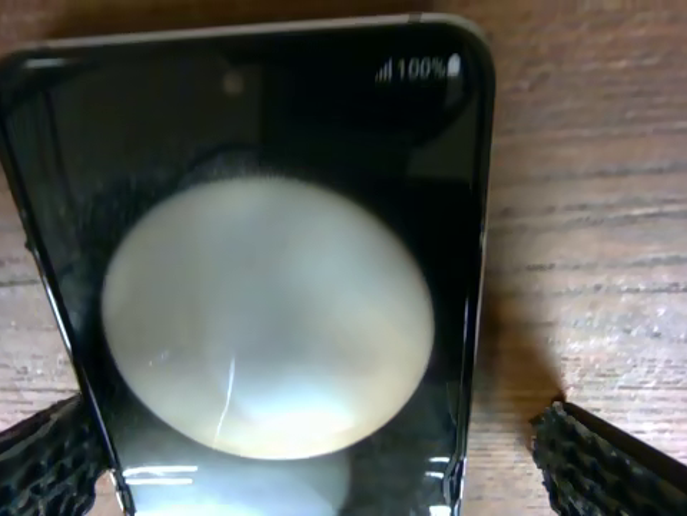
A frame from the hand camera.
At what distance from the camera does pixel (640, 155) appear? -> About 7.6 cm from the camera.
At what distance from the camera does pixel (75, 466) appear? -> About 8.3 cm from the camera.
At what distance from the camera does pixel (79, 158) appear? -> About 6.5 cm from the camera.
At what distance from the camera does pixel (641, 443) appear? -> About 7.4 cm from the camera.
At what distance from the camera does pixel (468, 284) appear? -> About 7.5 cm from the camera.
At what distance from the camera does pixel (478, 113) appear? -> About 6.5 cm from the camera.
